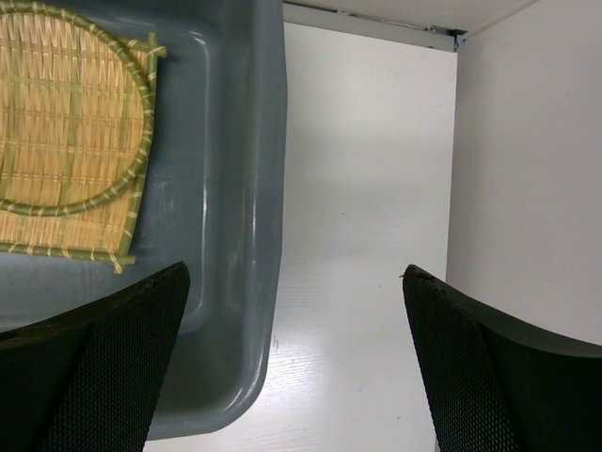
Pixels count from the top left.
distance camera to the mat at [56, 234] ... 13.3 inches.
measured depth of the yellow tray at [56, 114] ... 12.7 inches.
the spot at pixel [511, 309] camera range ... 16.8 inches.
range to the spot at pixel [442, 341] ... 4.1 inches.
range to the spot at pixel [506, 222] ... 17.1 inches.
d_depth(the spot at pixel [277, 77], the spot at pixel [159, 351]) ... 5.6 inches.
